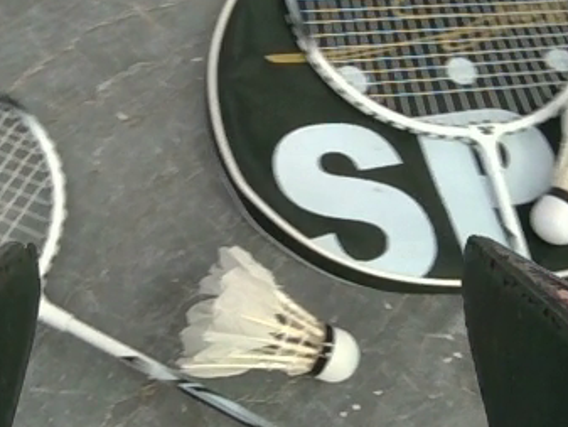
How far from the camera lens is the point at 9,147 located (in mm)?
400

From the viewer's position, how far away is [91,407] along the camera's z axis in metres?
0.356

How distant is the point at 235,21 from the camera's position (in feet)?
1.394

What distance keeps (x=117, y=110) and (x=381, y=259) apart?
17.6 cm

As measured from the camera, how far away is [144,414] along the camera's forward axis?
0.358 meters

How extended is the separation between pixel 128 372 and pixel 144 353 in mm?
12

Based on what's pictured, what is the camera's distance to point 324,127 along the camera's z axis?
0.407 meters

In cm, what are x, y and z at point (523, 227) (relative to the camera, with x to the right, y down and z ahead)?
(12.9, 0.7, 40.1)

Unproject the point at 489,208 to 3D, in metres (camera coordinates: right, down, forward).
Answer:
(0.112, -0.003, 0.404)

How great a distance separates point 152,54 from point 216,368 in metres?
0.204

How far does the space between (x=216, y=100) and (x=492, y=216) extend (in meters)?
0.164

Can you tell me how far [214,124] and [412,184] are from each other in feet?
0.371

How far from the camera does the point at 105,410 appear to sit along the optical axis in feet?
1.170

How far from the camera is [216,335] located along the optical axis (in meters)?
0.323

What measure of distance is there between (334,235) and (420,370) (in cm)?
8.1

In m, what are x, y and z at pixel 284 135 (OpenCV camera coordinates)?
(0.000, -0.043, 0.399)

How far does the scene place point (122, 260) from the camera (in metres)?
0.387

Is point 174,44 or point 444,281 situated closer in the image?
point 444,281

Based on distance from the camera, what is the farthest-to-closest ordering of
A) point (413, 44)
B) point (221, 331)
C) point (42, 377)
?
point (413, 44) → point (42, 377) → point (221, 331)

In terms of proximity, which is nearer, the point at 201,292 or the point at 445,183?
the point at 201,292

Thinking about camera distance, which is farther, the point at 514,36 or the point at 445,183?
the point at 514,36

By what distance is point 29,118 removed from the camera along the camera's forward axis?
39.9cm

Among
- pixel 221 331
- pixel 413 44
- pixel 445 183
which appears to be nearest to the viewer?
pixel 221 331
